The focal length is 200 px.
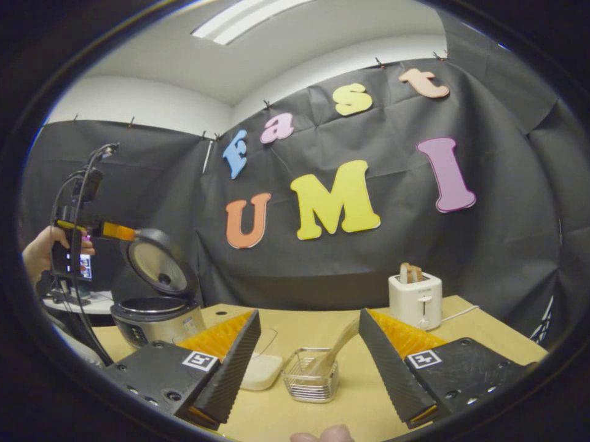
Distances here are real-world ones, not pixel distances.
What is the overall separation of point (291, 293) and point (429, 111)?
1.075 m

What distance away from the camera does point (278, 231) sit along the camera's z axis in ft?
3.023

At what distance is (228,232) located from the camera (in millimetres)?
1116

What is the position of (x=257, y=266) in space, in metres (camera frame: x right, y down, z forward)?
(-0.180, 0.245, 0.942)

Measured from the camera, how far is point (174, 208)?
1229 mm

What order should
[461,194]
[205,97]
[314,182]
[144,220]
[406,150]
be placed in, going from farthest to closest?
[205,97], [144,220], [314,182], [406,150], [461,194]

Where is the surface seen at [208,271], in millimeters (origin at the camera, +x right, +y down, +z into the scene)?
(-549, 344, 1161)

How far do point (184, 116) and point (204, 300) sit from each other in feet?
7.009

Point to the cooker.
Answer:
[157, 319]

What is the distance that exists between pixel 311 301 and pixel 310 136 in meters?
0.868

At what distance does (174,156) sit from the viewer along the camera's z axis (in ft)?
4.245

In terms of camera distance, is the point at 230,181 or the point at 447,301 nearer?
the point at 447,301

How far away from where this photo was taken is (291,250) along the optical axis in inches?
33.66

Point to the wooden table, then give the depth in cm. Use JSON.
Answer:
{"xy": [308, 325], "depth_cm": 62.3}

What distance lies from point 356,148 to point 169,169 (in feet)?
4.195

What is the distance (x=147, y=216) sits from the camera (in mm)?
1066

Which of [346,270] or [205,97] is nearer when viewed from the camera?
[346,270]

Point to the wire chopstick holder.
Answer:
(311, 380)

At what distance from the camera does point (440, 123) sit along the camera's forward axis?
1.809 ft

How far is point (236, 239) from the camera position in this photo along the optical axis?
3.486 feet

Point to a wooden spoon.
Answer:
(329, 358)

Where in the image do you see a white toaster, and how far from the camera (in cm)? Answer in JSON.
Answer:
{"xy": [415, 299], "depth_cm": 38.5}
